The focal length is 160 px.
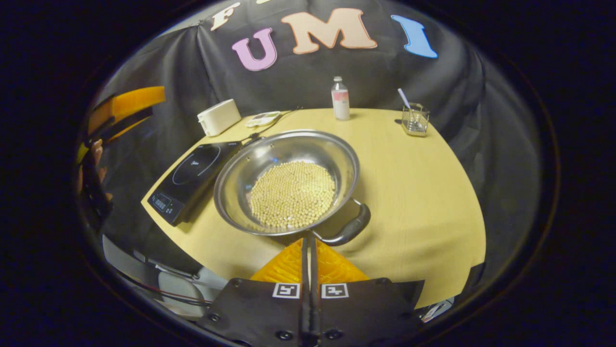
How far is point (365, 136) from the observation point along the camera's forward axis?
1.457 feet

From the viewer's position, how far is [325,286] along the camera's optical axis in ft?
0.210

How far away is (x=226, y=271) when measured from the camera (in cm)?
19.3

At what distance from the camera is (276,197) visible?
0.298 metres

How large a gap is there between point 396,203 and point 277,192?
236 mm

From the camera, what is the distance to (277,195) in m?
0.300

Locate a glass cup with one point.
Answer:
[416,119]

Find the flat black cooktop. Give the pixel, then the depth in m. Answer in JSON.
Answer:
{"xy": [190, 180], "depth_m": 0.325}

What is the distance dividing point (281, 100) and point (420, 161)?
2.366 feet

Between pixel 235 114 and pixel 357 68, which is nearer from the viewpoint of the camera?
pixel 357 68

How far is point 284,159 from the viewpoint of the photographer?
371mm

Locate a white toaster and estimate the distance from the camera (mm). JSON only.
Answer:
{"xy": [219, 117], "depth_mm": 615}

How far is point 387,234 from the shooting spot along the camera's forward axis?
21.4 centimetres

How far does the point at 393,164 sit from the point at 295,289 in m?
0.362

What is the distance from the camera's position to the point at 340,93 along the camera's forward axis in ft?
1.515

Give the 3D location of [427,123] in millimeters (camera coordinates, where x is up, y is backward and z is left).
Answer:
(205, -366, -392)

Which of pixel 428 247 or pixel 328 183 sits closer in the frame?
pixel 428 247

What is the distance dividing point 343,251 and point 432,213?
0.190 metres

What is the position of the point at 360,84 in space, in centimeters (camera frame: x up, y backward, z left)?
(46.9, -54.1, -22.8)

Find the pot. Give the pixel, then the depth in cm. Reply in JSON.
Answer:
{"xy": [287, 180], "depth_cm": 32.6}

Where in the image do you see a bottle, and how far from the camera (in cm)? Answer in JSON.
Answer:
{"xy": [340, 99], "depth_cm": 48.0}
